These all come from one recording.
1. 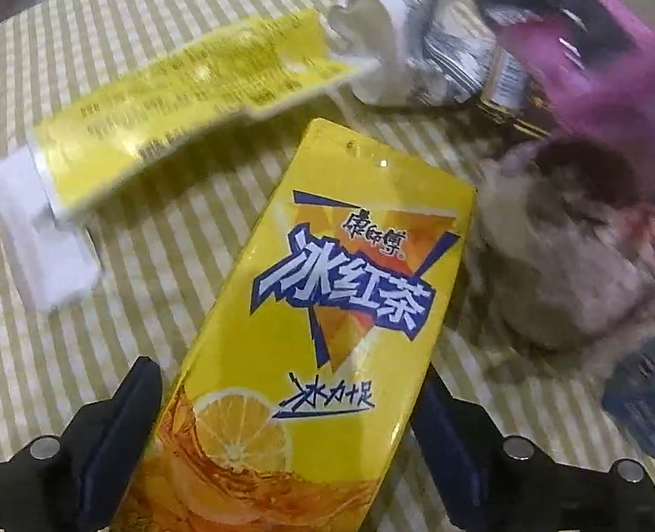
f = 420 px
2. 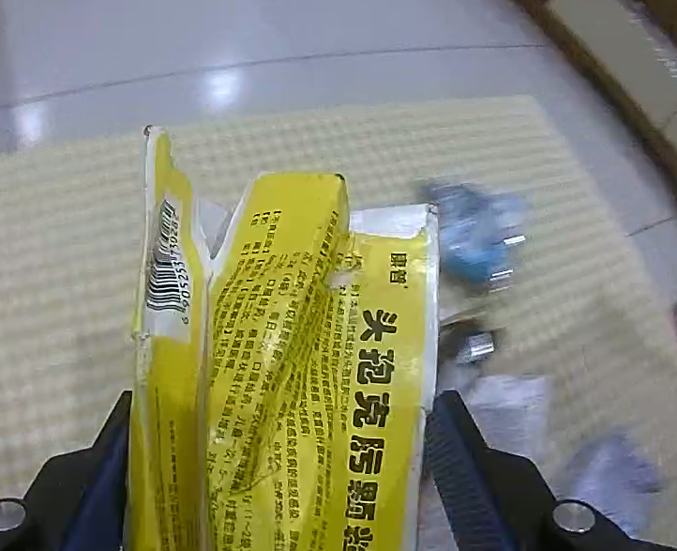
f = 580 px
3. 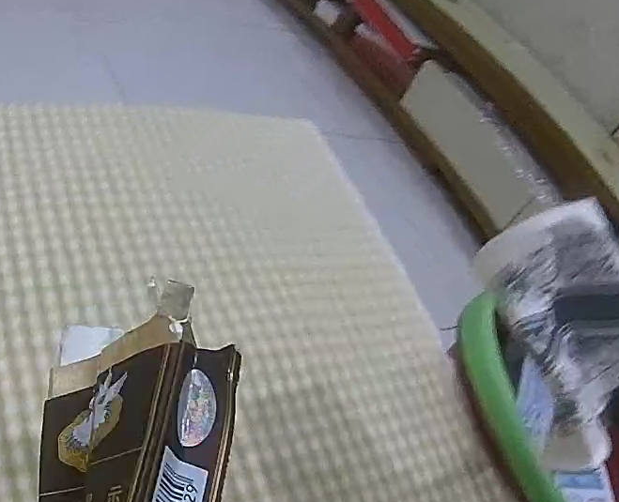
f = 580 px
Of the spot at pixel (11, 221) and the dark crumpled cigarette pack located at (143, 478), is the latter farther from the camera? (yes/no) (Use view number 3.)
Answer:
no
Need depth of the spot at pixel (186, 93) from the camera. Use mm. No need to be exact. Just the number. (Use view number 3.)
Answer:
1333
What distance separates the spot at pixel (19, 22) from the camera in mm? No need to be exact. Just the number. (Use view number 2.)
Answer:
991
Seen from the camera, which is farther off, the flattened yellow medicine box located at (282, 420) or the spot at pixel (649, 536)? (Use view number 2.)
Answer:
spot at pixel (649, 536)
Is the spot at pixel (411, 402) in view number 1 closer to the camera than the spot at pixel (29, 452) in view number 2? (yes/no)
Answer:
yes
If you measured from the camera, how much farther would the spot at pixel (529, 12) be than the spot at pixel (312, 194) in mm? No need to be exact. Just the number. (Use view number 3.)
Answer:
1193
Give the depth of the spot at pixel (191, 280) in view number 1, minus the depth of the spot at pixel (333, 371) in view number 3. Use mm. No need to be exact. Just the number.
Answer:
-199
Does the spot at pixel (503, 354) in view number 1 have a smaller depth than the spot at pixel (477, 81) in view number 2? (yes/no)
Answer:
yes
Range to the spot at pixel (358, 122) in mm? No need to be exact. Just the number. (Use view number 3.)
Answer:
1604
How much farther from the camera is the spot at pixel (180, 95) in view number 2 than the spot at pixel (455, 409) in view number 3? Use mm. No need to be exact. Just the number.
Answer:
619
